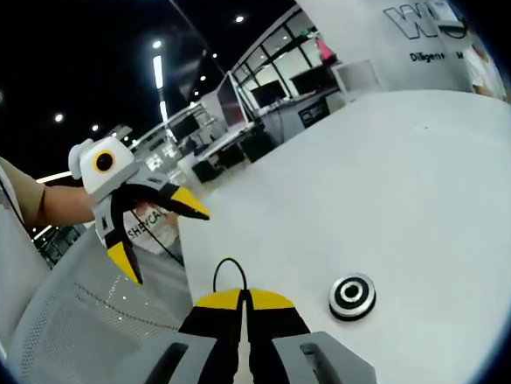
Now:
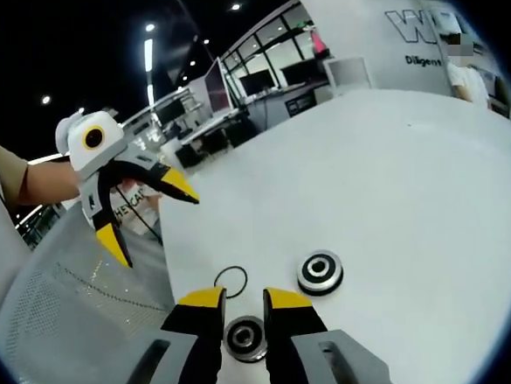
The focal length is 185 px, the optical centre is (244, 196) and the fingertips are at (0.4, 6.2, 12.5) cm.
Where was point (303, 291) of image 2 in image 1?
[335, 317]
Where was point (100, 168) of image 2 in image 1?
[113, 191]
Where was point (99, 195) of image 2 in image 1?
[111, 216]
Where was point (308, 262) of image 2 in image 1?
[341, 287]
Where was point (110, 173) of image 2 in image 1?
[122, 196]
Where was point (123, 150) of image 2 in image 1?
[134, 173]
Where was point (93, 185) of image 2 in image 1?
[107, 207]
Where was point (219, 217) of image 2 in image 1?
[241, 236]
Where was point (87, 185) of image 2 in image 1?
[101, 207]
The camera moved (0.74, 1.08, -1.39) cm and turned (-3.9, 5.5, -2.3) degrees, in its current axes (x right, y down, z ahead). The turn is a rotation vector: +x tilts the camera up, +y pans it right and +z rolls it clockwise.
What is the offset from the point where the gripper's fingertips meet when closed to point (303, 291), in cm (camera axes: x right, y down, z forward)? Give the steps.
In image 1: (335, 317)
Lens distortion: too large to triangulate
Depth by eye ≈ 14.9 cm
Right of the camera ≈ 5.5 cm
Down from the camera ≈ 8.8 cm
From the fingertips = (right, down, depth) - fingertips = (5.5, 8.8, 14.9) - (0.4, 6.2, 12.5) = (5.1, 2.6, 2.4) cm
Would closing now pinch that exact spot? no
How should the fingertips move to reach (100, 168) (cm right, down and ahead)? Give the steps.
In image 1: (113, 191)
Lens distortion: too large to triangulate
Depth by eye ≈ 17.6 cm
Right of the camera ≈ -17.6 cm
Down from the camera ≈ -3.5 cm
From the fingertips = (right, down, depth) - fingertips = (-17.6, -3.5, 17.6) - (0.4, 6.2, 12.5) = (-18.0, -9.7, 5.1) cm
Would closing now pinch that exact spot? no
